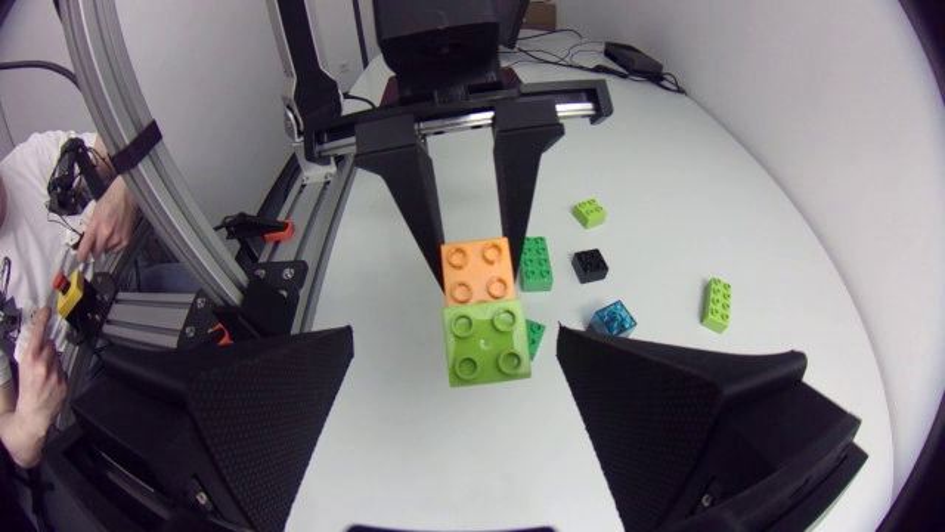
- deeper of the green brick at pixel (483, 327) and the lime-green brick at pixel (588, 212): The lime-green brick.
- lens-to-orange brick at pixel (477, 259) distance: 151 mm.
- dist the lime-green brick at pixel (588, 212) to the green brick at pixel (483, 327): 325 mm.
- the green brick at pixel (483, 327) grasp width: 30 mm.
